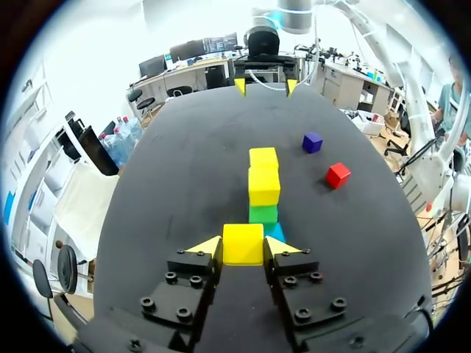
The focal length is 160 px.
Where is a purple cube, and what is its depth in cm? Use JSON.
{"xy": [313, 141], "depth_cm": 27.9}
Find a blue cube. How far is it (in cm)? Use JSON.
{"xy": [274, 231], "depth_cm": 17.6}
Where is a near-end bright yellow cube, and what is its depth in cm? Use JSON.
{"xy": [262, 157], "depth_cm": 17.3}
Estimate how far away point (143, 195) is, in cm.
26.6
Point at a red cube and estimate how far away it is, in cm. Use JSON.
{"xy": [337, 174], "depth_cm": 22.3}
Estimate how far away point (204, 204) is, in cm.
24.6
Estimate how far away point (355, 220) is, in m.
0.198
